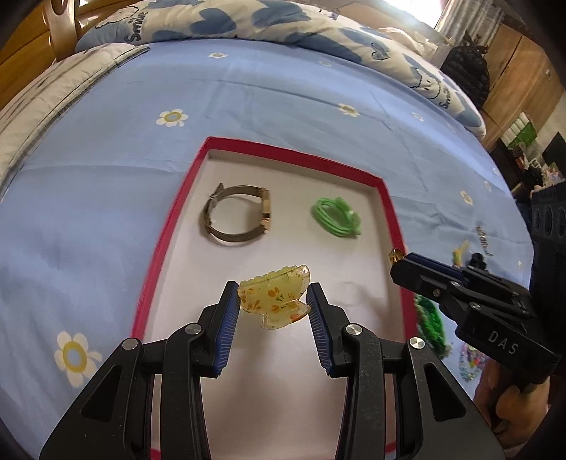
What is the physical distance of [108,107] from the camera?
247 mm

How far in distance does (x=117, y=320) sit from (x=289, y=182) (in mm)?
213

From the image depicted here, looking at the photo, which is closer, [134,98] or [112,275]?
[112,275]

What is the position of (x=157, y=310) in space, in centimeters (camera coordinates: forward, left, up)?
(13.8, 8.6, -5.8)

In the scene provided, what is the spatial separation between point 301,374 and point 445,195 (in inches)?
15.36

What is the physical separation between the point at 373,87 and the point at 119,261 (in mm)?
728

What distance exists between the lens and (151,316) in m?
0.131

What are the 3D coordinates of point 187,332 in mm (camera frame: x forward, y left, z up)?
(75, 34, -39)

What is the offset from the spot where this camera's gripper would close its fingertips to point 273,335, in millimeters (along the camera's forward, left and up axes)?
(20, 0, -42)

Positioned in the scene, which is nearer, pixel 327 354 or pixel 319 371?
pixel 327 354

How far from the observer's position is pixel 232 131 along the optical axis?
10.24 inches

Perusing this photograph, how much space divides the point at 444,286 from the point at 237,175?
0.213 metres

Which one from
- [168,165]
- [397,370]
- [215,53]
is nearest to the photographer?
[397,370]

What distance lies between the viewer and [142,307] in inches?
4.53

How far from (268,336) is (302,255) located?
0.078 m

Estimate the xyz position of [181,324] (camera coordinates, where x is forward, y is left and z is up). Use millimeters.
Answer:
(139, 66, -66)

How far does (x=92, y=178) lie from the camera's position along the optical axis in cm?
18.2

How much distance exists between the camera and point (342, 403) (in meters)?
0.128

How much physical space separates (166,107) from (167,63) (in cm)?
24.0

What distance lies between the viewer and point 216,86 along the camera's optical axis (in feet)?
1.030

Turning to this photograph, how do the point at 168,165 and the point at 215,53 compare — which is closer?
the point at 168,165

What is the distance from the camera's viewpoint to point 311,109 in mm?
330

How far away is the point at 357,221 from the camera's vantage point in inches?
8.21

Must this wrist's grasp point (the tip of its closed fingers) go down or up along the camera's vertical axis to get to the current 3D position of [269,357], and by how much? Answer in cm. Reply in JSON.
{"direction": "down", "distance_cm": 5.6}

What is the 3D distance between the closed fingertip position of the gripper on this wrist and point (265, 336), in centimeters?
4.6

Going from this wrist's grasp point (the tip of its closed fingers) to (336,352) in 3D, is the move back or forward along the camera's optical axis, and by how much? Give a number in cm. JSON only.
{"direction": "back", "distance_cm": 6.0}

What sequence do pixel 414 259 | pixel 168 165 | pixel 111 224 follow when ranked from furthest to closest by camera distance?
pixel 168 165 → pixel 111 224 → pixel 414 259
